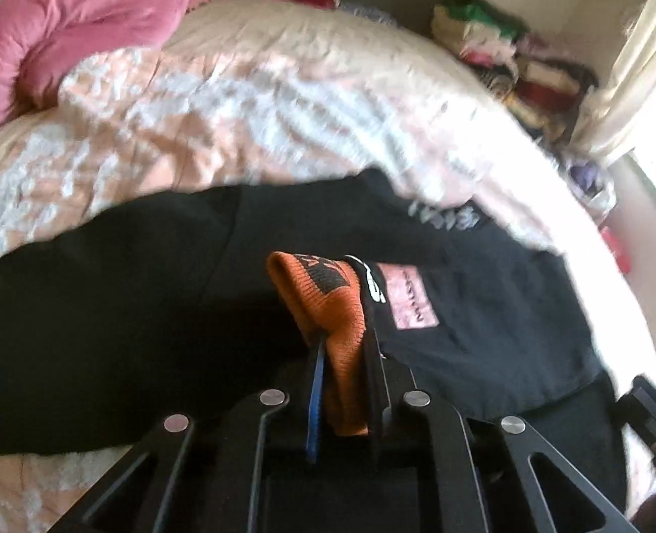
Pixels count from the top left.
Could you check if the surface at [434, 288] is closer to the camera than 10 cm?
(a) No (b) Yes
a
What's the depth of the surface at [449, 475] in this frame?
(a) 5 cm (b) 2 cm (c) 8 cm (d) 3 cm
a
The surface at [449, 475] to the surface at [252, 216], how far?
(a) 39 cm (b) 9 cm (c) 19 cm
c
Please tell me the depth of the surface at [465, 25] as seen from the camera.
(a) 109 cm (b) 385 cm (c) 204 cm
a
